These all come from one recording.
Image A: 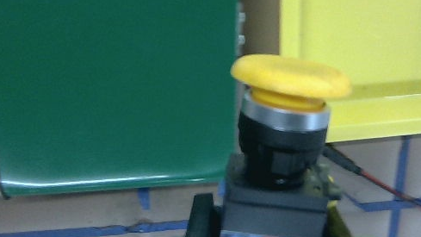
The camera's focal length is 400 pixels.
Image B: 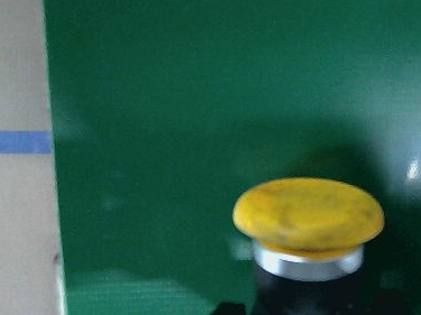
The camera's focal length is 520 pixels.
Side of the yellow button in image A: right.
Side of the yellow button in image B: right.
